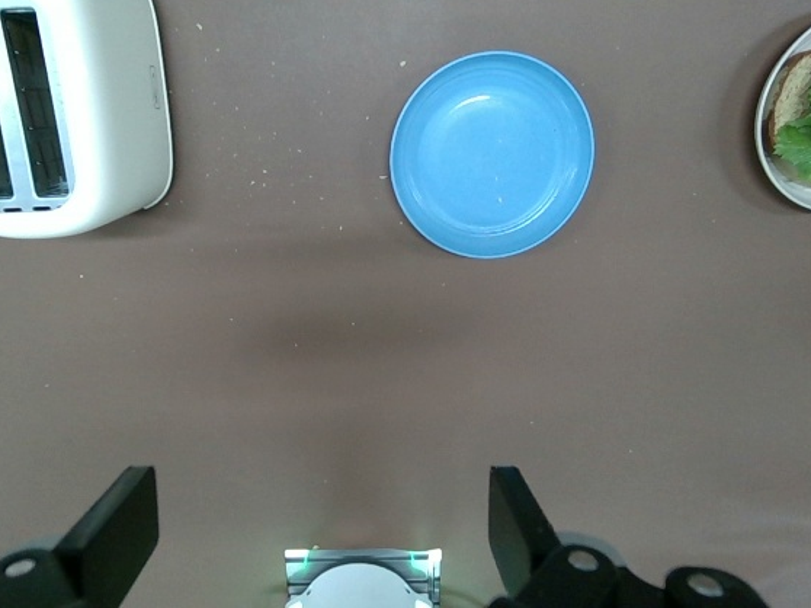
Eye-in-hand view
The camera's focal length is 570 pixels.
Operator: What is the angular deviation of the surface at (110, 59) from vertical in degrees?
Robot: 2
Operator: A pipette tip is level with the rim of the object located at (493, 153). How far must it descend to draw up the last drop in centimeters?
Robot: 1.7
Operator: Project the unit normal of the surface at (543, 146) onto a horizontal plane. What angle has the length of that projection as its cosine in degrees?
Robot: 85
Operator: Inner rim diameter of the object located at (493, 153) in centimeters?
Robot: 18.7
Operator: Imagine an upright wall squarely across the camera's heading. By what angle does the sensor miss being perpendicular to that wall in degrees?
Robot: 21
